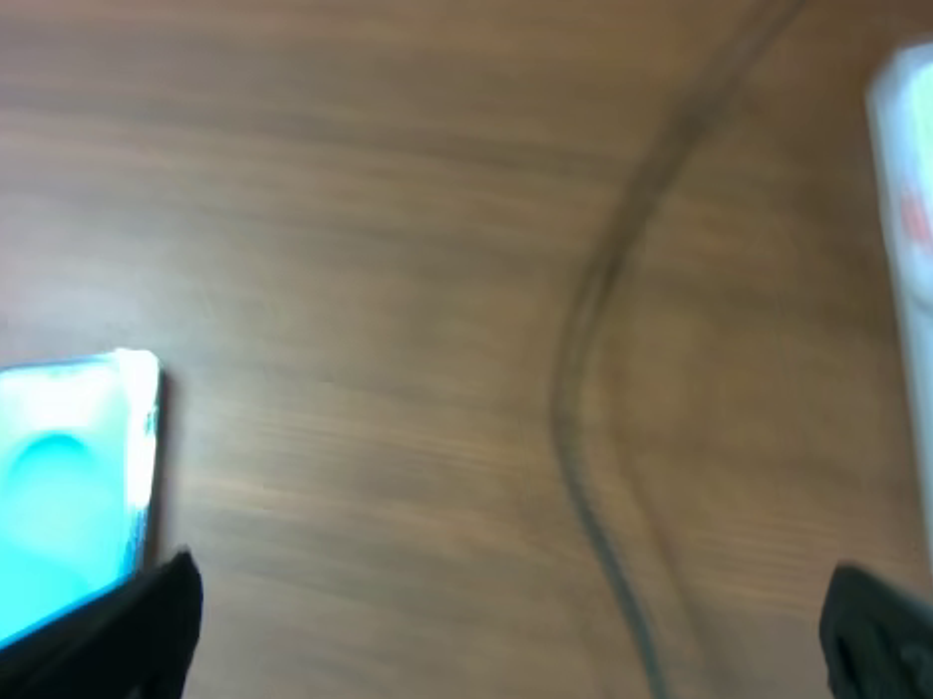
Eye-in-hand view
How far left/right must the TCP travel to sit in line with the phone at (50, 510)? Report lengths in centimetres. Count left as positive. 16.1
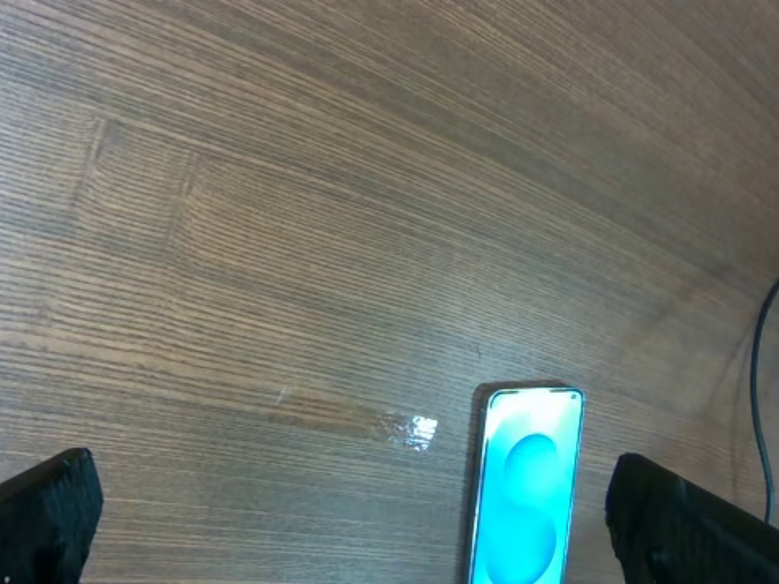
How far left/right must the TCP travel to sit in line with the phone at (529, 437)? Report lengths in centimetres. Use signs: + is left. -9.5
